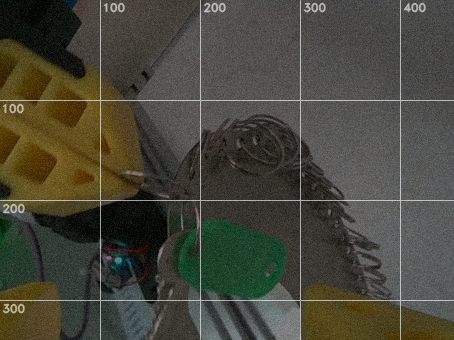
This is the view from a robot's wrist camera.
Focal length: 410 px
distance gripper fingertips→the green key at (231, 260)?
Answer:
It's 45 mm.
